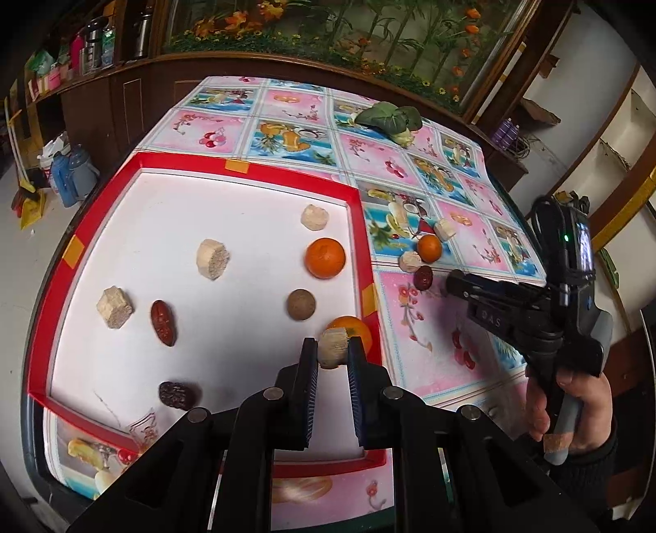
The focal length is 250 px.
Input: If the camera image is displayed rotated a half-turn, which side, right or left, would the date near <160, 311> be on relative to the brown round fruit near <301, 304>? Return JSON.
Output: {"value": "right"}
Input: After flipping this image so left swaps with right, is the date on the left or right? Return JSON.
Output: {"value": "right"}
